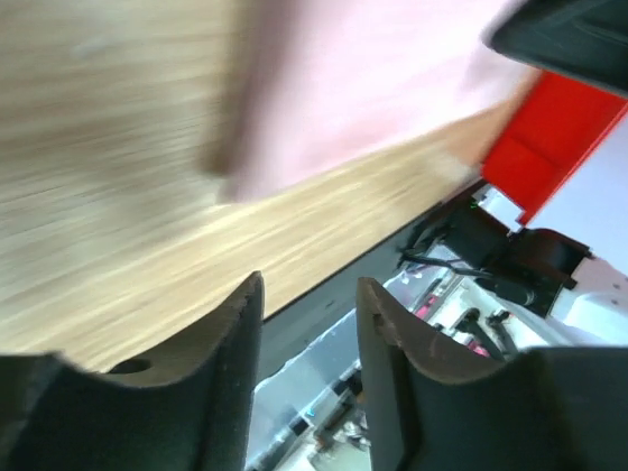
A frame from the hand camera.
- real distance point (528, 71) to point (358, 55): 10.7 in
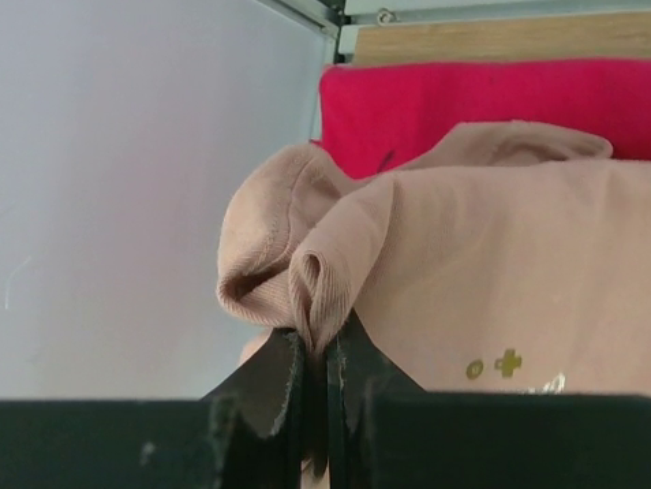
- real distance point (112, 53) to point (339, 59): 6.9 in
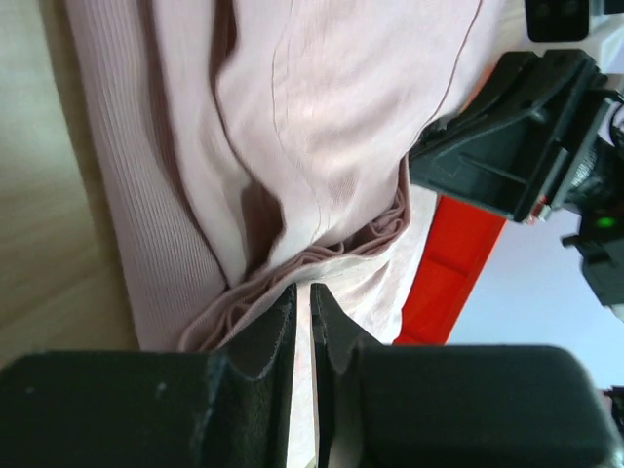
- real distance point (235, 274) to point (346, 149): 2.2 in
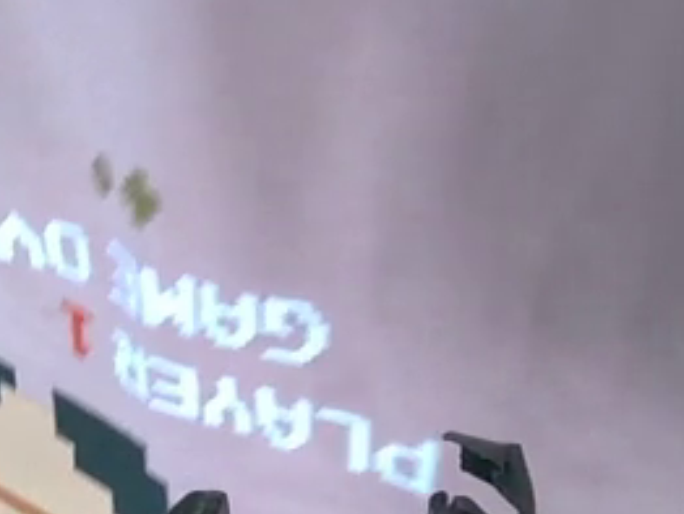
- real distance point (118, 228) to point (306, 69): 2.3 in
